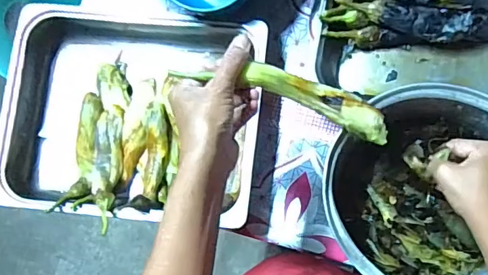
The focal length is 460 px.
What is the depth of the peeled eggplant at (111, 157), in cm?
58.3
